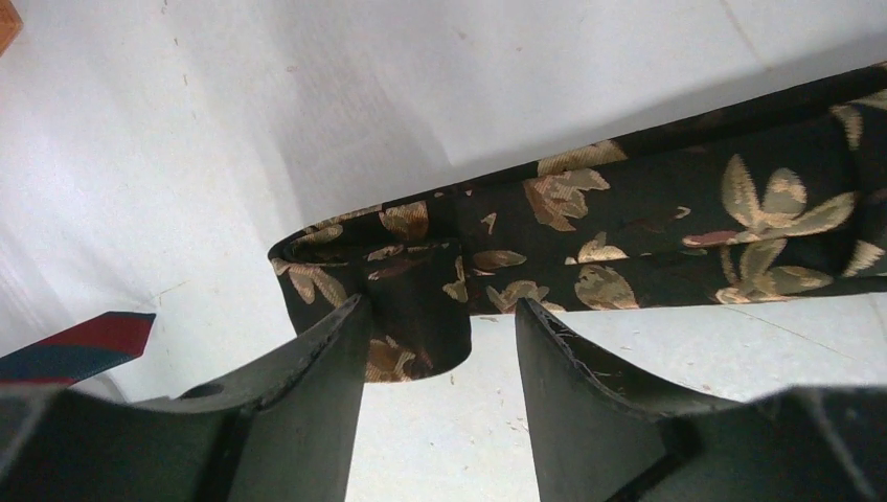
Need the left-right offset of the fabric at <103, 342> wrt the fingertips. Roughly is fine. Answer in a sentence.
For the fingers to line up with the fabric at <103, 342>, the hand should shift 18 cm left.
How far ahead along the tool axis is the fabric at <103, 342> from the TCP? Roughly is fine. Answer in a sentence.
The axial distance from the jaws to the fabric at <103, 342> is 3 cm.
